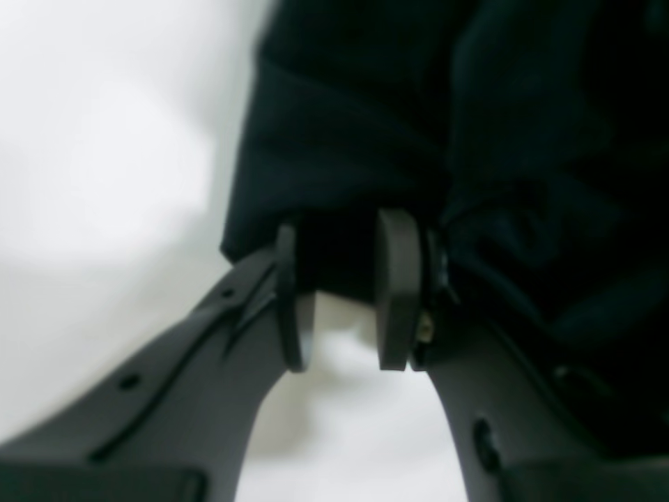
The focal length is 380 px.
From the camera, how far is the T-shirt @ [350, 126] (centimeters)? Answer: Maybe 10.6 cm.
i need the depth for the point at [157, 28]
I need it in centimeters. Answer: That's 11.4 cm.
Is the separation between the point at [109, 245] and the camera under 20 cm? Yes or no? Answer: yes
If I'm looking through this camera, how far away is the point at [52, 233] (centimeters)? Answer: Maybe 10.7 cm.
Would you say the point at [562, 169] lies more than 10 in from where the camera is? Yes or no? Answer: no
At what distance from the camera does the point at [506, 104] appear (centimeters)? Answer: Somewhere near 10.5 cm.
